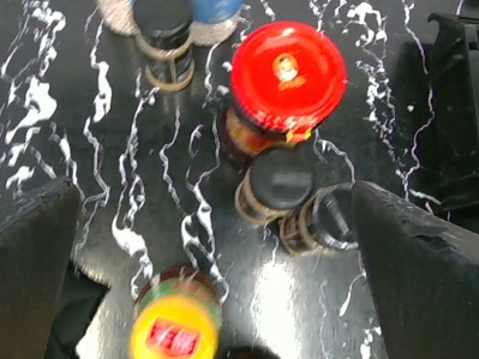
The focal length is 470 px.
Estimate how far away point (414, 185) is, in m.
0.397
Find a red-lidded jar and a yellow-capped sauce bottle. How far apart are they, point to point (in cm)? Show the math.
Red-lidded jar: at (287, 78), depth ≈ 26.8 cm
Yellow-capped sauce bottle: at (175, 334), depth ≈ 17.6 cm
Difference in the image plane ≈ 12.1 cm
Depth difference = 26.8 - 17.6 = 9.2 cm
Straight-line distance = sqrt(difference in the image plane^2 + depth difference^2) = sqrt(12.1^2 + 9.2^2) = 15.2 cm
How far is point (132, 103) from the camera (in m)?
0.400
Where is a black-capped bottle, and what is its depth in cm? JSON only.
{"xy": [162, 6], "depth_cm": 31.0}
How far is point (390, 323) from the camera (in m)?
0.118
